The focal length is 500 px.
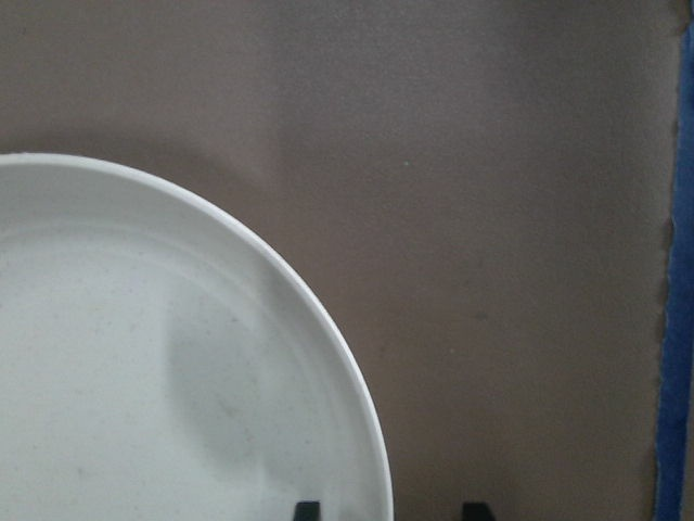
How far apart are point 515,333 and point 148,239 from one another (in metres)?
0.121

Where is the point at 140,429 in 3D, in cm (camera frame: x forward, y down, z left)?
(16.7, 5.7, 6.9)

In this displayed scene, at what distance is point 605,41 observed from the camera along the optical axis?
157mm

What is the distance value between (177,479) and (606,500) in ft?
0.463

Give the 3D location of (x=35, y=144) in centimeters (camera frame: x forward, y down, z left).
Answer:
(16.7, -3.8, 10.5)

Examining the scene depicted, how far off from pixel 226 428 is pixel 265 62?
0.120 meters

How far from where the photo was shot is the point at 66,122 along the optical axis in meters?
0.166

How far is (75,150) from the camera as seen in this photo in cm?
16.7

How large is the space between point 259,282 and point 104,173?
55mm

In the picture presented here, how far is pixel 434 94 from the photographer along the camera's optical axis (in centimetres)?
16.0

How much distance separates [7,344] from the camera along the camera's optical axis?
16.7cm

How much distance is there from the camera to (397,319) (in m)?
0.163

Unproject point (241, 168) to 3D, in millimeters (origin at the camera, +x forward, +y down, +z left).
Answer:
(164, -29, 35)

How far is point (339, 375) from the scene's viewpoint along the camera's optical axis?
5.90 inches

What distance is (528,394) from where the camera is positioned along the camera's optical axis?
6.39 inches

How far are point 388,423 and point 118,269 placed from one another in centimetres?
10.1

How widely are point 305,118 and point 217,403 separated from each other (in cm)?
9.7

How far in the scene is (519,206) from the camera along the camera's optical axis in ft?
0.525
